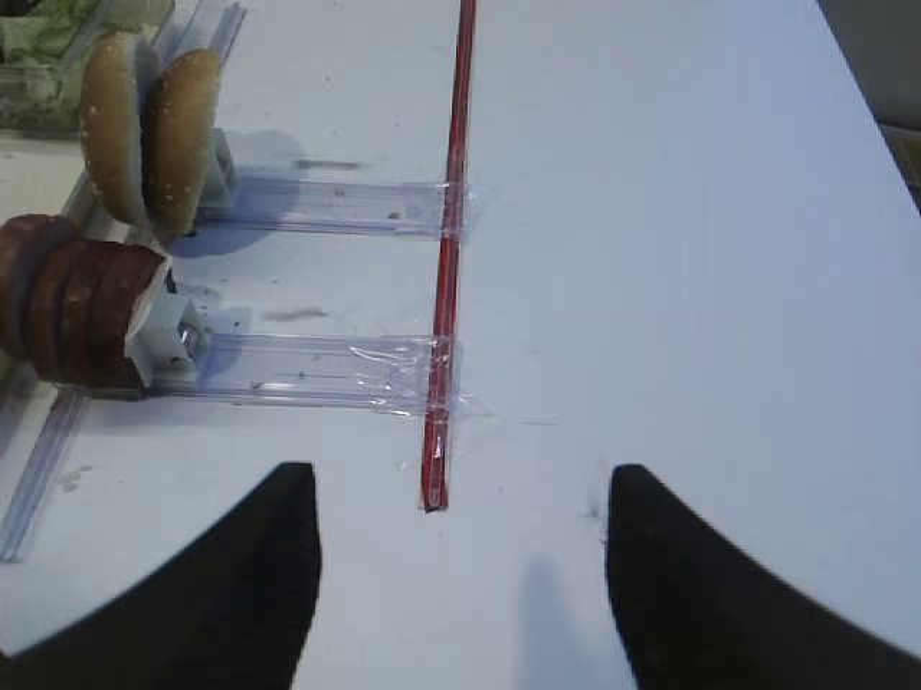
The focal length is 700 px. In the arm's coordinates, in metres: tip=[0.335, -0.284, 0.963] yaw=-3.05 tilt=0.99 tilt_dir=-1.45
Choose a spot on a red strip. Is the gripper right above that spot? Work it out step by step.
Red strip: pixel (436, 437)
Where the gripper would land: (484, 680)
Gap right in the image ≈ -0.020 m
Gap up in the image ≈ 0.098 m
Image right, in the arm's axes = (cos(yaw), sin(yaw)) = (cos(-3.05), sin(-3.05)) = (-0.996, -0.091)
Image up, in the arm's axes = (-sin(yaw), cos(yaw)) = (0.091, -0.996)
Move = gap right × image right + gap up × image up = -0.020 × (-0.996, -0.091) + 0.098 × (0.091, -0.996) = (0.029, -0.096) m
Target = tip + move = (0.335, -0.284) + (0.029, -0.096) = (0.364, -0.380) m
Distance to move = √(0.029² + (-0.096)²) = 0.100 m
Lined up (within 0.02 m)? 0.100 ≥ 0.02, so no
